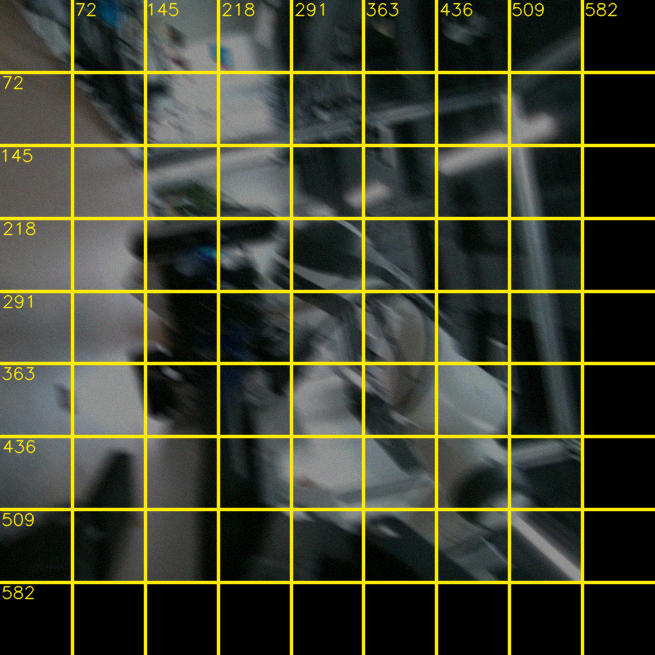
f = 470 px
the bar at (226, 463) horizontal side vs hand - Right
